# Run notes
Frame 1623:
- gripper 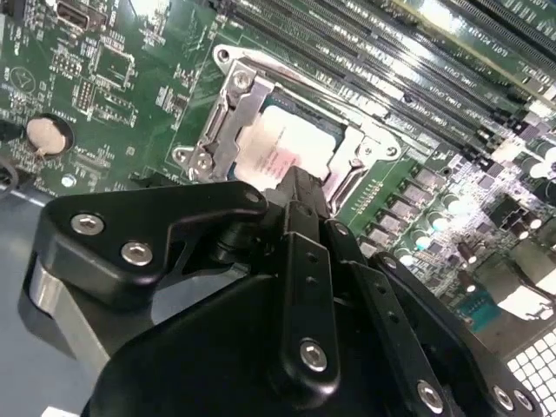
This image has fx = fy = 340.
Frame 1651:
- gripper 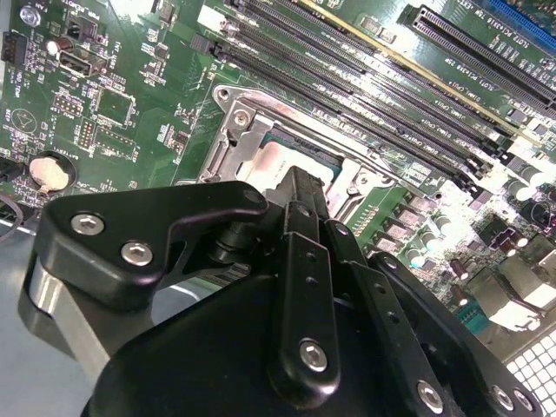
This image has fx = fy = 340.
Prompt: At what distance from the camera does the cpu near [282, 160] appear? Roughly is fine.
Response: 0.17 m.

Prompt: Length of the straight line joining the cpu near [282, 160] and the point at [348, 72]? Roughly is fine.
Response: 0.05 m.

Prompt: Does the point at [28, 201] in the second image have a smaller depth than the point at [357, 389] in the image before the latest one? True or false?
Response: False.

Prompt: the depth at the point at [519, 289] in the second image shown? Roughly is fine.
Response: 0.19 m.

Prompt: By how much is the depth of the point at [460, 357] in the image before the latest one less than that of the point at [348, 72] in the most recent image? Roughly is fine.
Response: 0.07 m.

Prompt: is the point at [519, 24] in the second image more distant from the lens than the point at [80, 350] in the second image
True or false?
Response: True.

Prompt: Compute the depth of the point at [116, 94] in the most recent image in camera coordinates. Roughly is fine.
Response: 0.17 m.

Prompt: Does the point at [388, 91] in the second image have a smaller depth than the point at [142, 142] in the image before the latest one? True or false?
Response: True.

